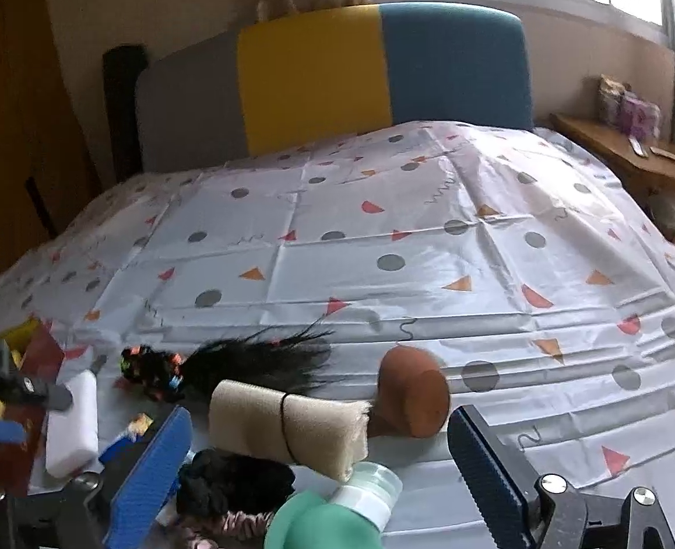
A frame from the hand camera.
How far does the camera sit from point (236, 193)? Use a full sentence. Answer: Seen from the camera, point (236, 193) lies at a depth of 59.2 cm.
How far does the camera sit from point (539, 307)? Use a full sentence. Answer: Seen from the camera, point (539, 307) lies at a depth of 30.5 cm.
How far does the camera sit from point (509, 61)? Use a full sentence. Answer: Seen from the camera, point (509, 61) lies at a depth of 70.9 cm.
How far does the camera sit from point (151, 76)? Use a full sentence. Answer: Seen from the camera, point (151, 76) lies at a depth of 87.2 cm.
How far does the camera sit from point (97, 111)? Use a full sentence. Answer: Seen from the camera, point (97, 111) lies at a depth of 113.8 cm.
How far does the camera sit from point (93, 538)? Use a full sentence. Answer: Seen from the camera, point (93, 538) lies at a depth of 4.3 cm.
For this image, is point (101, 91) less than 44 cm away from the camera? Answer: no
